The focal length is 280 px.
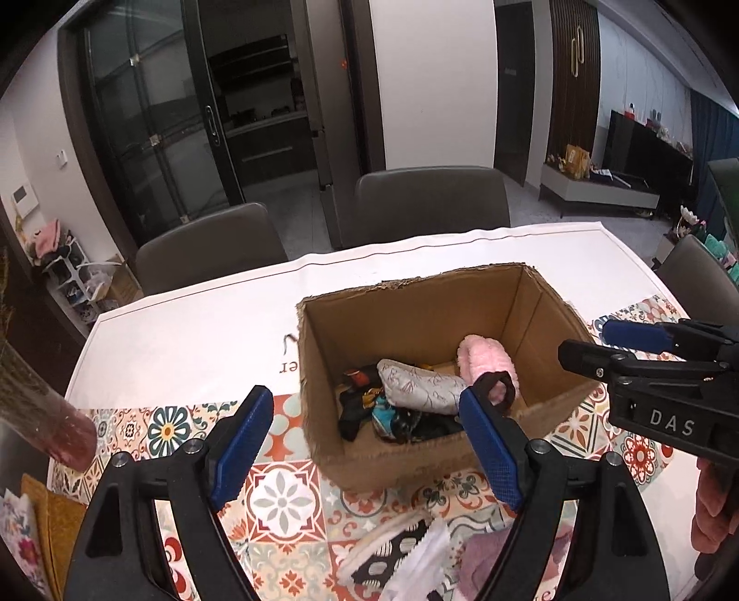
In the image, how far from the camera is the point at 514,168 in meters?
2.536

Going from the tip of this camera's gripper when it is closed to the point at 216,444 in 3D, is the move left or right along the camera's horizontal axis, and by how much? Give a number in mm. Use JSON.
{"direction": "left", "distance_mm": 48}

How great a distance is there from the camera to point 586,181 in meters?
1.683

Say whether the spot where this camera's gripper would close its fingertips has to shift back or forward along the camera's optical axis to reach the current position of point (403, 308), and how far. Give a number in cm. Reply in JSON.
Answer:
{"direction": "forward", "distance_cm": 14.2}

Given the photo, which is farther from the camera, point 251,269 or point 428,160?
point 428,160

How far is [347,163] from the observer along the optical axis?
136.3 centimetres

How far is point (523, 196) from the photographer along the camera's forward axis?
7.433 feet

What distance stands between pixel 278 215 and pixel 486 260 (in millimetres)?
2198

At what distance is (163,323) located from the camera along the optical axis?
47.3 cm

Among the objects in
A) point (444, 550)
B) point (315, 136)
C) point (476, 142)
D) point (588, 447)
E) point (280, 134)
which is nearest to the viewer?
point (444, 550)

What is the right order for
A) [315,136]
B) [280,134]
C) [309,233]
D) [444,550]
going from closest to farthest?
[444,550] → [315,136] → [309,233] → [280,134]

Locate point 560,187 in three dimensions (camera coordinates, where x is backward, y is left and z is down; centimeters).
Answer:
(-182.4, -165.9, -108.3)

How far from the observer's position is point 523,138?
7.186 ft

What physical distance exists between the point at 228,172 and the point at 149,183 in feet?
1.628

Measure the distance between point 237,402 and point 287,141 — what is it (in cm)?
308.0

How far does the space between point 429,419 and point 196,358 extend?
0.372 m

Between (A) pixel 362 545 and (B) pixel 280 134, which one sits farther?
(B) pixel 280 134

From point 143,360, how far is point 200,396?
0.620 feet

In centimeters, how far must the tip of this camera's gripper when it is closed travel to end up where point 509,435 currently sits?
7.0

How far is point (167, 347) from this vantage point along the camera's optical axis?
42.7 centimetres

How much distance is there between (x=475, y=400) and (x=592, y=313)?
0.453 metres

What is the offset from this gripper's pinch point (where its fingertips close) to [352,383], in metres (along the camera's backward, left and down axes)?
(-0.176, 0.015, 0.040)

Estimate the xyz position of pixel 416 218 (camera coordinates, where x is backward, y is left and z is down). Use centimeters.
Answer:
(-59.4, -11.0, -21.1)

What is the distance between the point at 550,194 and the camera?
204.8cm

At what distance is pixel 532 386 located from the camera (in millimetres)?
281

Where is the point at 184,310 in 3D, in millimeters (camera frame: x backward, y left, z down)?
(-490, 369, -7)

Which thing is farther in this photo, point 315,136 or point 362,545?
point 315,136
